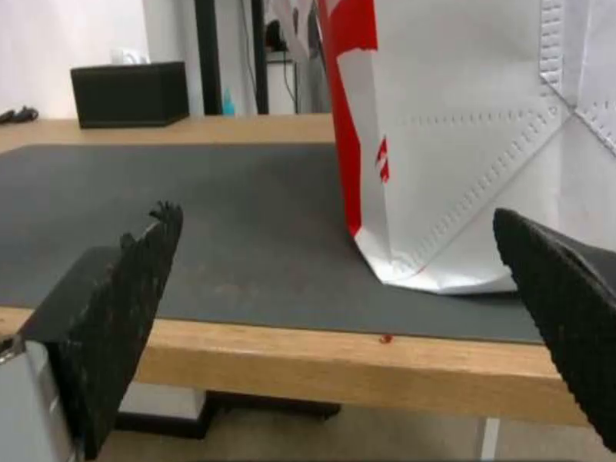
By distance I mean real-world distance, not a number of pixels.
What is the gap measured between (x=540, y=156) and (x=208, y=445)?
46.27 inches

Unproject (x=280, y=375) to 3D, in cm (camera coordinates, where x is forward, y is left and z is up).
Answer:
(23.9, 1.8, -6.8)

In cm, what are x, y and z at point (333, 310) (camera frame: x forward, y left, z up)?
(26.0, -1.7, -4.1)

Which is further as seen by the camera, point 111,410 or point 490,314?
point 490,314

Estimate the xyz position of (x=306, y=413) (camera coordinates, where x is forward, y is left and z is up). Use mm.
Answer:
(1246, 5, -450)

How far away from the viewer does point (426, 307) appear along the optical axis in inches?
10.11

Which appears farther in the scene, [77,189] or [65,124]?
[65,124]

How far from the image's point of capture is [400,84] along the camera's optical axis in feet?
0.78

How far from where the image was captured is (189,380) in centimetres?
25.3

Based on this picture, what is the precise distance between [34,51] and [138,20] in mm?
284

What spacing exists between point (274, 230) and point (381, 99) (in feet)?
0.52

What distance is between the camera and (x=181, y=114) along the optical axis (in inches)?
33.84

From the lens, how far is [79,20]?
870 mm

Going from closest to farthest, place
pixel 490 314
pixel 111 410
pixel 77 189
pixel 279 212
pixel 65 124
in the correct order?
1. pixel 111 410
2. pixel 490 314
3. pixel 279 212
4. pixel 77 189
5. pixel 65 124

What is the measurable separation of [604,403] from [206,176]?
1.571 feet

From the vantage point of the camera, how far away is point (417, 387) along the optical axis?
0.23 meters

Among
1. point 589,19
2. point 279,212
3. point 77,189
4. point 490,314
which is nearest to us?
point 589,19

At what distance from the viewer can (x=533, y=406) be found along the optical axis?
216 mm

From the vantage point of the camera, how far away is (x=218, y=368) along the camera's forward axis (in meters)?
0.25

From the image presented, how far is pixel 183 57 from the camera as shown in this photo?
1.04 m

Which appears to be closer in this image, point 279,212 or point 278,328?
point 278,328

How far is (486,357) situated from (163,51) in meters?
0.96

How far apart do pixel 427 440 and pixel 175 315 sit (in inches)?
42.80
